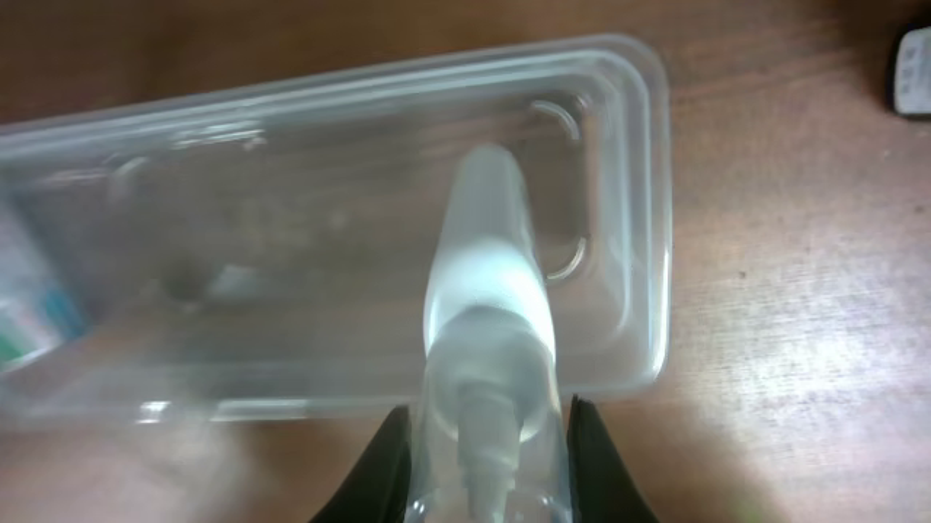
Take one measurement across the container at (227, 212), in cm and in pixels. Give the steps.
Physical size ≈ 41.5 cm
Opposite edges: (31, 255), (669, 212)
Size in pixels = √((669 − 31)² + (255 − 212)²) = 639 px
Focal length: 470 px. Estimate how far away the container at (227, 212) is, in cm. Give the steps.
Depth = focal length × physical size ÷ size in pixels = 470 × 41.5 ÷ 639 = 30.5 cm
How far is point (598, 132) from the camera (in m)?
0.255
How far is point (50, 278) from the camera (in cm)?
32.2
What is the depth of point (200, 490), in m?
0.366
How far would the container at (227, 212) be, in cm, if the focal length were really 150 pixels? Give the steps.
Depth = focal length × physical size ÷ size in pixels = 150 × 41.5 ÷ 639 = 9.7 cm
